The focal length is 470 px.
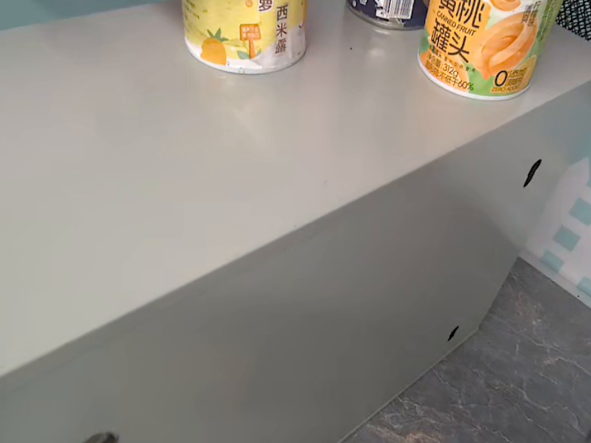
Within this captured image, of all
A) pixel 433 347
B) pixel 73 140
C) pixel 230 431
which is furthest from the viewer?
pixel 433 347

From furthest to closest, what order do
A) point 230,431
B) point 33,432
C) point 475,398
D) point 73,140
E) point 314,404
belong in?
1. point 475,398
2. point 314,404
3. point 230,431
4. point 73,140
5. point 33,432

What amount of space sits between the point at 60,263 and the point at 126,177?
0.046 m

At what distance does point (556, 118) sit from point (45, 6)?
675 mm

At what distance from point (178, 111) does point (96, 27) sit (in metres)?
0.097

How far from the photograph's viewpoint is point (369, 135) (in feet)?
0.790

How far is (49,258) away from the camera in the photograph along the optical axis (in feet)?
0.604

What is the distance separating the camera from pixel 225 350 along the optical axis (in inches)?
8.85

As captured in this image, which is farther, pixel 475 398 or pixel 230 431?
pixel 475 398

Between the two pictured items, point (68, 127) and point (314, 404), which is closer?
point (68, 127)

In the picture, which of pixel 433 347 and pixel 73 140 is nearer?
pixel 73 140

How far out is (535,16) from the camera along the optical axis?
0.231 meters

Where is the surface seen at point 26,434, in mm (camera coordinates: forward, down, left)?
(179, 69, 93)

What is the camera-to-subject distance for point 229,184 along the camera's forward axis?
21.3cm

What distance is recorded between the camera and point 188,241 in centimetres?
19.1

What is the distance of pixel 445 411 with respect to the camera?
50.3 cm

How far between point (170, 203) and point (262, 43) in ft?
0.362

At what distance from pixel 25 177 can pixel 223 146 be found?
0.082 m

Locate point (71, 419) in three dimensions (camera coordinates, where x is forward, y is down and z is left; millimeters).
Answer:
(189, 69, 82)

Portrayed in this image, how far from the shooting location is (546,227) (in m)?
0.637

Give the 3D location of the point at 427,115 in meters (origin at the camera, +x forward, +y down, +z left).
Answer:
(0.254, -0.057, -0.076)

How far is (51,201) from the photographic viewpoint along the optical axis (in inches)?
7.97

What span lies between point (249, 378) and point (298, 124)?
0.428ft
